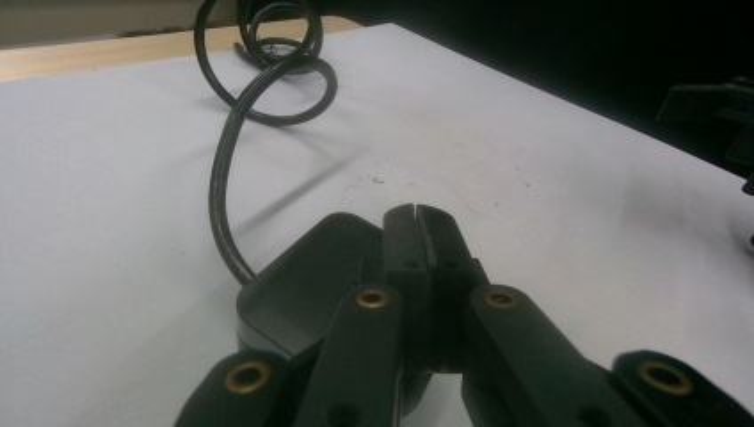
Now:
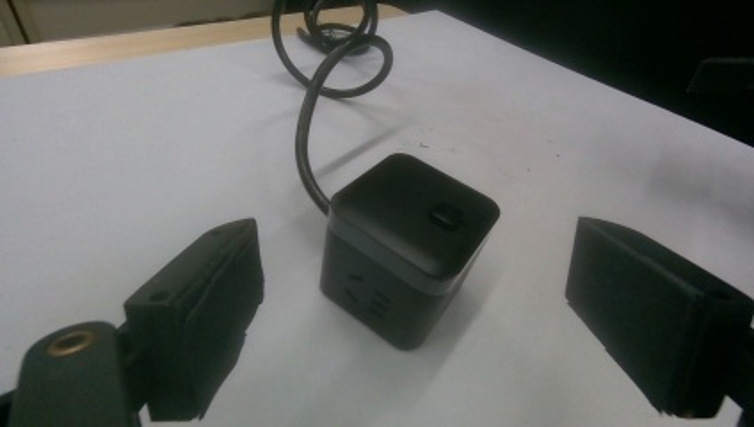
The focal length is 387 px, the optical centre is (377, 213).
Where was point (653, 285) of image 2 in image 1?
on the gripper
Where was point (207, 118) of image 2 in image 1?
[109, 157]
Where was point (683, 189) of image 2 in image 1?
[657, 217]
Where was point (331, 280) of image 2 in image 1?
hidden
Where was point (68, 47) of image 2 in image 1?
out of view
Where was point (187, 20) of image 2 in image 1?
[131, 29]
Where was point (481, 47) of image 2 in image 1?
[439, 62]
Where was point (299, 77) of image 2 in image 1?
[230, 101]
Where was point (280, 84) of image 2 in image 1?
[208, 110]
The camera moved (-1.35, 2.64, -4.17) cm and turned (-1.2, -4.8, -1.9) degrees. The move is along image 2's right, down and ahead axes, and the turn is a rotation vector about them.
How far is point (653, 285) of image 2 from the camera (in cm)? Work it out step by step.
In image 1: it moves with the camera, so can't triangulate
Depth ≈ 7.2 cm
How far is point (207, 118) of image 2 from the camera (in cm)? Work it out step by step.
In image 1: (109, 157)
Lens distortion: small
With the camera's turn undone = (109, 157) rotated by (1.2, 4.8, 1.9) degrees = (156, 144)
Shift in x = 156 − 207 = -51 px
Pixels from centre = 156 − 377 = -221 px
Depth = (focal length × move right − pixels from centre × move ahead) / shift = (387 × (-1.35) − (-221) × (-4.17)) / (-51) = (-522.45 − 921.57) / (-51) = -1444.02 / (-51) = 28.3 cm
